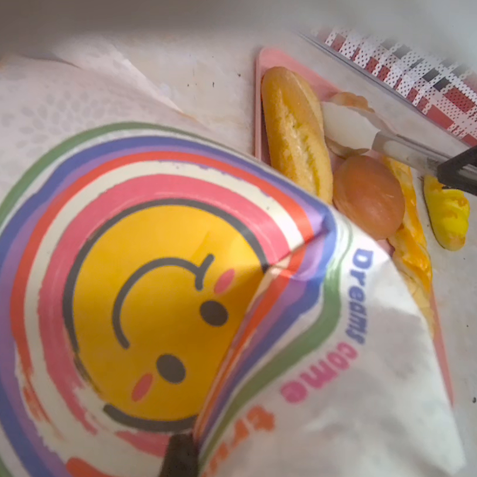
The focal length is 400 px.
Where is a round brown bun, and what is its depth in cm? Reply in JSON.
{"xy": [369, 200], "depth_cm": 42.4}
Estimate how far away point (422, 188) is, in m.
0.587
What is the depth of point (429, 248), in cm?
54.0
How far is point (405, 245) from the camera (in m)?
0.466
